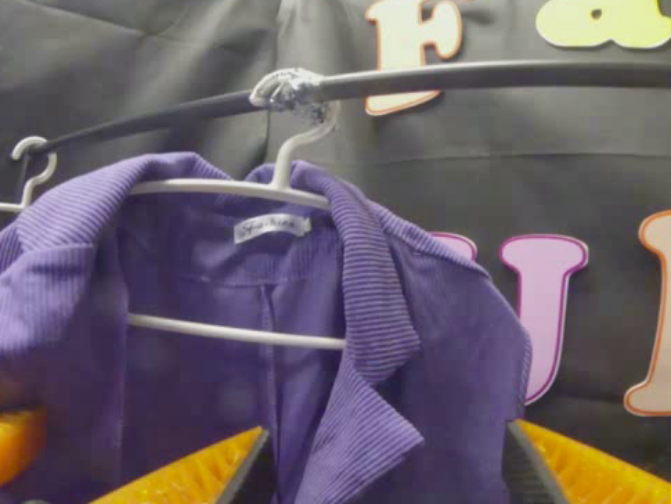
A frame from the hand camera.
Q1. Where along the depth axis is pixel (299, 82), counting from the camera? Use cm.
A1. About 27.4 centimeters from the camera.

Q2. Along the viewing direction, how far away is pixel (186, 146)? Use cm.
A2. 79.8 centimeters from the camera.

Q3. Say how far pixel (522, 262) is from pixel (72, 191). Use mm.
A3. Straight line: 530 millimeters.

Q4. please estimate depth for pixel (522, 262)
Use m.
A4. Somewhere near 0.554 meters.

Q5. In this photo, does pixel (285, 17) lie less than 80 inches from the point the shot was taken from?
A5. yes

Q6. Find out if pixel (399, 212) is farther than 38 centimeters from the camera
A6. yes

